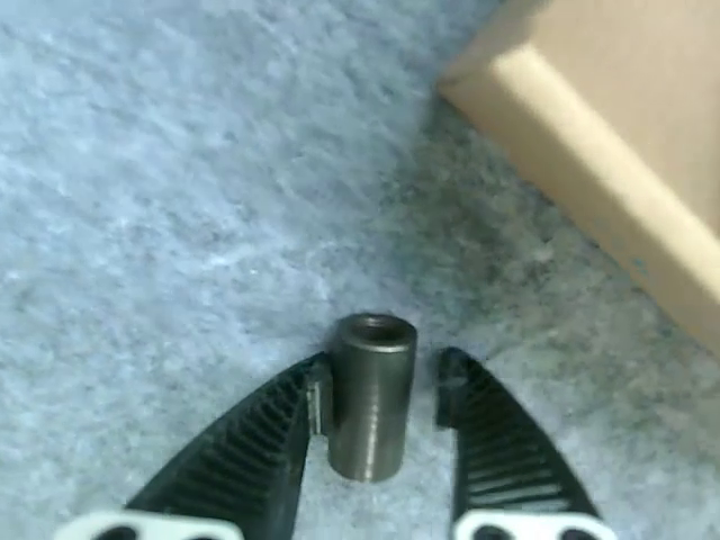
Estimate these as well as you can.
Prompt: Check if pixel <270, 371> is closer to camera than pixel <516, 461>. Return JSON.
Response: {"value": false}

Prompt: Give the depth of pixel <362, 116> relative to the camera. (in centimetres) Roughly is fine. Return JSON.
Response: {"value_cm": 10}

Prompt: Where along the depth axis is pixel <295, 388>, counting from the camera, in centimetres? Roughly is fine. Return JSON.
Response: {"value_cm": 11}

